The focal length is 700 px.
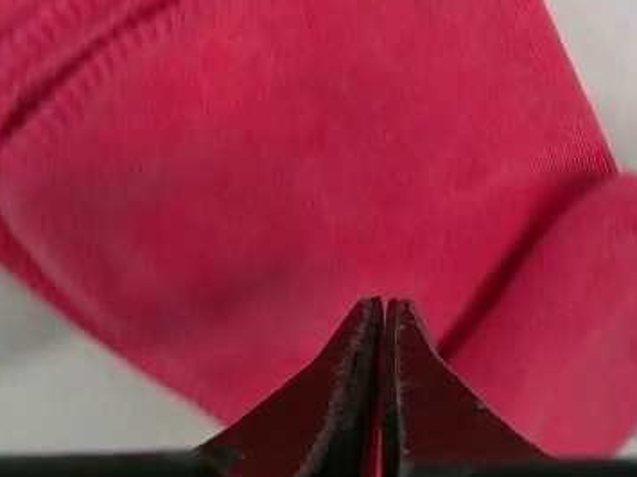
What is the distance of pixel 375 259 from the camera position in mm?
195

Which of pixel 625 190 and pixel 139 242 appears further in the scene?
pixel 625 190

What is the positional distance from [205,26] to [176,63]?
0.035 ft

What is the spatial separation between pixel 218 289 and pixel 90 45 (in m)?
0.064

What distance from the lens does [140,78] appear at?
0.155 m

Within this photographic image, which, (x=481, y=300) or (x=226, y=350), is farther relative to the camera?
(x=481, y=300)

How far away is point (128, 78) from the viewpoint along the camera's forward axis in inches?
6.05

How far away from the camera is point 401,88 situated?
0.181 metres

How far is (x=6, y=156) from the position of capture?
0.484 ft

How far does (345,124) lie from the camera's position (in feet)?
0.585

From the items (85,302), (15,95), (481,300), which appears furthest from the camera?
(481,300)

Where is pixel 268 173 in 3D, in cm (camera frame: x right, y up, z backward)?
(-1.2, 1.6, -17.4)

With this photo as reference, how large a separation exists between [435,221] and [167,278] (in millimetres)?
74

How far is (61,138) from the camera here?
0.494 feet

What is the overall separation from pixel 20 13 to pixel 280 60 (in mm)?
54

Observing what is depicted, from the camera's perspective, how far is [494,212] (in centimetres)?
20.4

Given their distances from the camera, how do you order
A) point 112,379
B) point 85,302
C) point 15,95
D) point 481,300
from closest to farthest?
1. point 15,95
2. point 85,302
3. point 112,379
4. point 481,300

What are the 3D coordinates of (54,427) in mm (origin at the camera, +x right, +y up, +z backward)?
(-65, -47, -189)

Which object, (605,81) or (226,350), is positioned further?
(605,81)

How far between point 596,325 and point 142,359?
5.05 inches

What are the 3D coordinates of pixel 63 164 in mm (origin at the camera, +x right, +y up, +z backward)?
(-52, 16, -152)

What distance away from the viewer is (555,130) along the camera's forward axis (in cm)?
20.2

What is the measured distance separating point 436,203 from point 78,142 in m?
0.095
